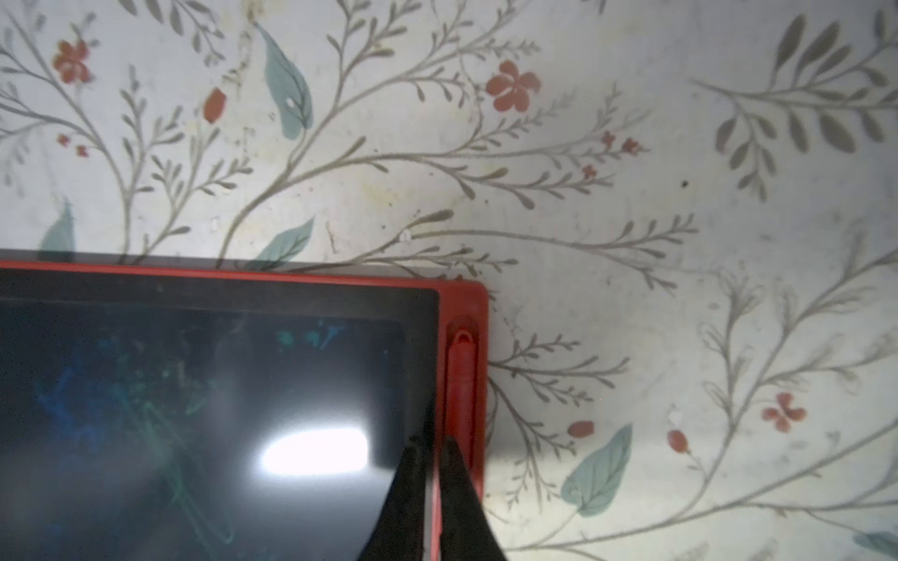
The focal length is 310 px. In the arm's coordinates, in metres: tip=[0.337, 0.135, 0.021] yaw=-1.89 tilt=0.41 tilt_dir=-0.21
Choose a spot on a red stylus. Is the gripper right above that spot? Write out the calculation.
Red stylus: pixel (460, 374)
Going straight down, the gripper lands at: (438, 435)
Error right in the image ≈ 0.007 m
Error up in the image ≈ 0.021 m
Image right, in the arm's axes = (cos(yaw), sin(yaw)) = (cos(-1.89), sin(-1.89)) = (-0.314, -0.949)
Image up, in the arm's axes = (-sin(yaw), cos(yaw)) = (0.949, -0.314)
Move = error right × image right + error up × image up = 0.007 × (-0.314, -0.949) + 0.021 × (0.949, -0.314) = (0.018, -0.013) m
Goal = tip + move = (0.337, 0.135) + (0.018, -0.013) = (0.355, 0.122) m
Length of the move = √(0.018² + (-0.013)²) = 0.022 m
Lined up (within 0.02 m)? 0.022 ≥ 0.02, so no
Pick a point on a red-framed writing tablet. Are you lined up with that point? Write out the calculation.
Red-framed writing tablet: pixel (243, 278)
Going straight down, the gripper lands at: (438, 435)
Error right in the image ≈ -0.062 m
Error up in the image ≈ 0.049 m
Image right, in the arm's axes = (cos(yaw), sin(yaw)) = (cos(-1.89), sin(-1.89)) = (-0.314, -0.949)
Image up, in the arm's axes = (-sin(yaw), cos(yaw)) = (0.949, -0.314)
Move = error right × image right + error up × image up = -0.062 × (-0.314, -0.949) + 0.049 × (0.949, -0.314) = (0.066, 0.043) m
Goal = tip + move = (0.337, 0.135) + (0.066, 0.043) = (0.403, 0.178) m
Length of the move = √(0.066² + 0.043²) = 0.079 m
Lined up (within 0.02 m)? 0.079 ≥ 0.02, so no
